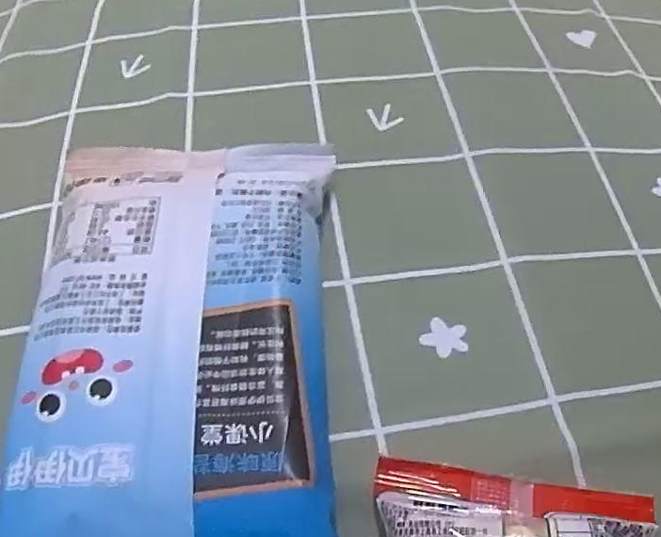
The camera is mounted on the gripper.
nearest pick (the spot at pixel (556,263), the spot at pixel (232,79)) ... spot at pixel (556,263)
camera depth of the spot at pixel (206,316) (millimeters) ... 185
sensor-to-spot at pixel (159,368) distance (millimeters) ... 175
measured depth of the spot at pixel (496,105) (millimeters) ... 266
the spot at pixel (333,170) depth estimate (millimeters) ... 243
